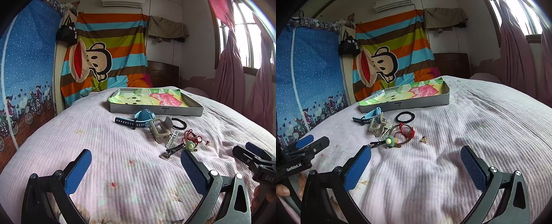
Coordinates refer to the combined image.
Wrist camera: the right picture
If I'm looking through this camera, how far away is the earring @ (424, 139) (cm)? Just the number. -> 21.2
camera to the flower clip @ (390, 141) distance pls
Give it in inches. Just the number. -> 8.3
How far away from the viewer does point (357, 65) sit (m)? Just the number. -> 1.334
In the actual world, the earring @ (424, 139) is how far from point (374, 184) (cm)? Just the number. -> 13.0
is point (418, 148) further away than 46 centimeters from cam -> no
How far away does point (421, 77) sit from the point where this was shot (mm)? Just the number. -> 1408
